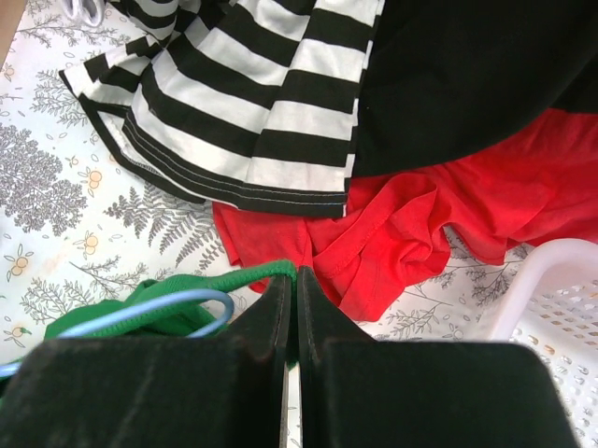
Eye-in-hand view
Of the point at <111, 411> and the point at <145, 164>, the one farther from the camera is the point at <145, 164>.
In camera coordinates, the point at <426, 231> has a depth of 11.3 inches.
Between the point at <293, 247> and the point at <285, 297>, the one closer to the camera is the point at <285, 297>.
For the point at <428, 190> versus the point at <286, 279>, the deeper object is the point at <428, 190>.
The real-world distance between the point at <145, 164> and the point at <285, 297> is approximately 9.3 inches.
